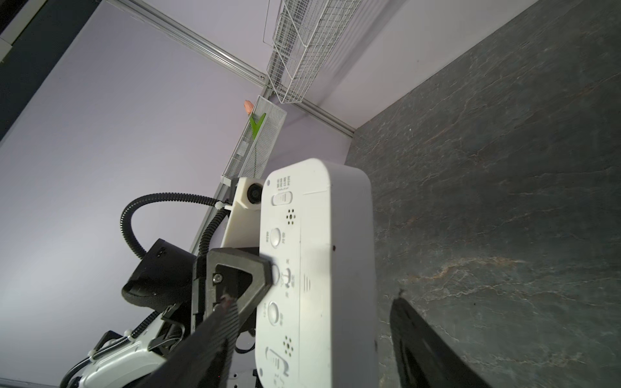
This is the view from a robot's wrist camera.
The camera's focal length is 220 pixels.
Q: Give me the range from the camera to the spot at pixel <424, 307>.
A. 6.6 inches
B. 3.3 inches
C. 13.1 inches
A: C.
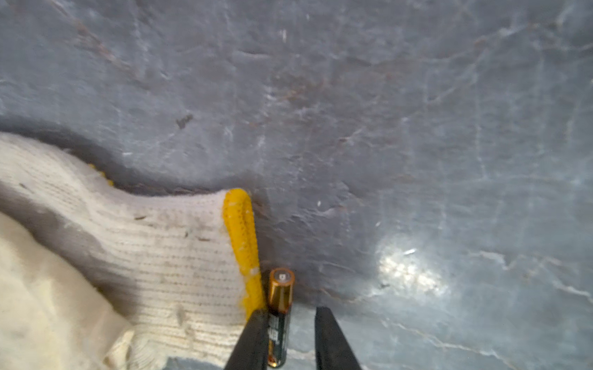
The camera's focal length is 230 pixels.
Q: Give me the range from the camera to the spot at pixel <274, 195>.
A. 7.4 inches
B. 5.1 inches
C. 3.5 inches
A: C.
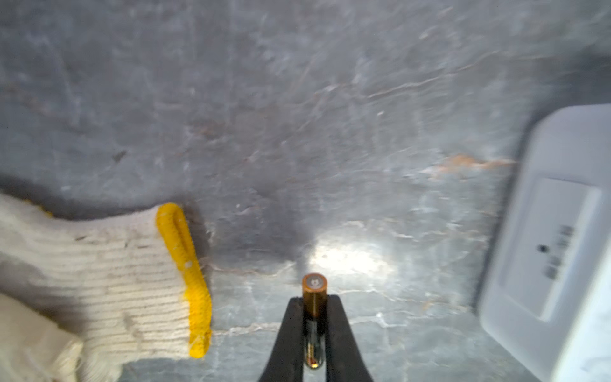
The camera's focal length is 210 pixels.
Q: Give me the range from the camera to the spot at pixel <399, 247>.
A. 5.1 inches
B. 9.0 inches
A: A.
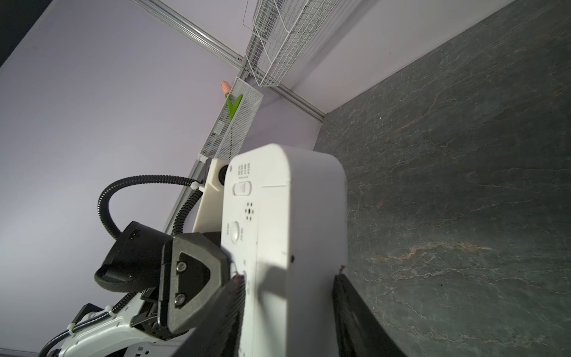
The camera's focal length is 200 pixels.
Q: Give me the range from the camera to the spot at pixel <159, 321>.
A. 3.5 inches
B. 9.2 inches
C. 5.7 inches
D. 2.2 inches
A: C.
